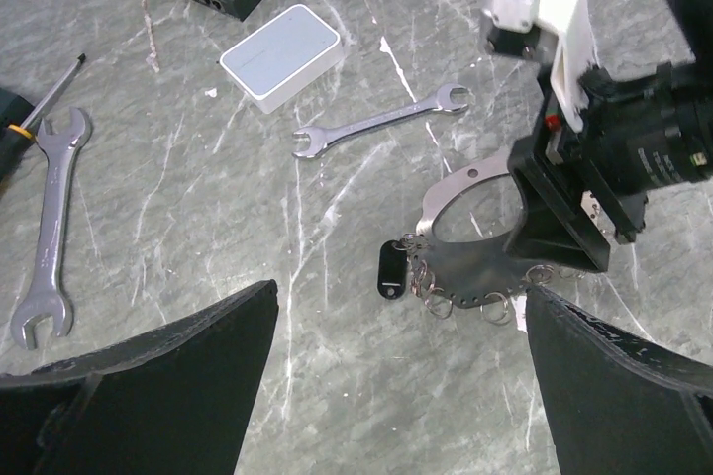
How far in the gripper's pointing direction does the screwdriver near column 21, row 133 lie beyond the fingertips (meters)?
0.238

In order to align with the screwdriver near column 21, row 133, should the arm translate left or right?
left

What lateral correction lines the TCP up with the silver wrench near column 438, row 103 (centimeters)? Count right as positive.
2.3

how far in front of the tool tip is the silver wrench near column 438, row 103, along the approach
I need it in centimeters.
27.6

